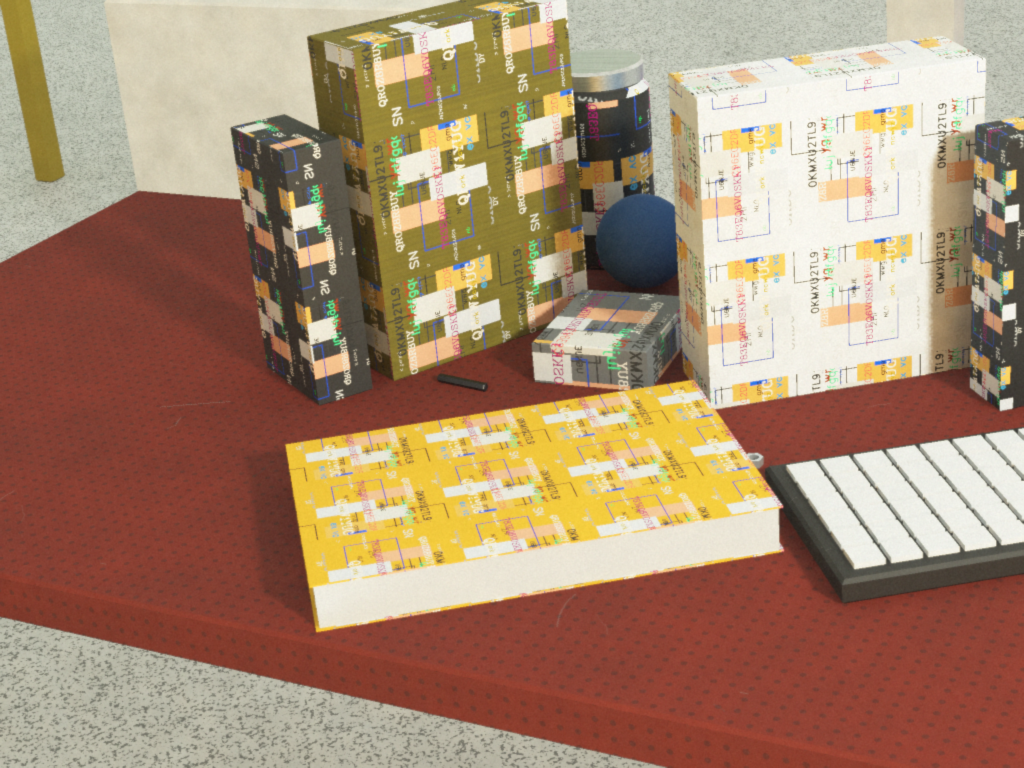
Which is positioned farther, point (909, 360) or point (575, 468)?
point (909, 360)

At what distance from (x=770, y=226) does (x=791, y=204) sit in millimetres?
17

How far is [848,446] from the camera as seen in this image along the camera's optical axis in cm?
104.0

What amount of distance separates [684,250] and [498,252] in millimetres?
148

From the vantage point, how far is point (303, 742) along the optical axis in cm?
197.9

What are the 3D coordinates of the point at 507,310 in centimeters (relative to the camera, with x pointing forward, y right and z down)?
(121.4, -0.3, -4.9)

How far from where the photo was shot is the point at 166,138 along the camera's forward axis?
288.6 centimetres

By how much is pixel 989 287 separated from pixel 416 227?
35.6 centimetres

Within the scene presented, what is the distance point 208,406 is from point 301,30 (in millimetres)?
1613

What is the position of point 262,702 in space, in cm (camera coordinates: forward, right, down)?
(205.7, -28.3, 36.2)

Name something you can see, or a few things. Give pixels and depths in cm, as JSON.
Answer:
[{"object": "box", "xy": [825, 217], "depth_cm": 106.3}]

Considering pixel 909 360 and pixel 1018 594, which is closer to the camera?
pixel 1018 594

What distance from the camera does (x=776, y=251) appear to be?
1.06 meters

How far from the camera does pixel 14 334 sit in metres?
1.31

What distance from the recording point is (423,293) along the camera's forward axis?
1171 mm

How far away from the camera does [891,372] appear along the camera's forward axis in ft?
3.65

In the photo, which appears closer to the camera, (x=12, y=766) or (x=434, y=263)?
(x=434, y=263)

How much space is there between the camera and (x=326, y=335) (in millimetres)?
1140
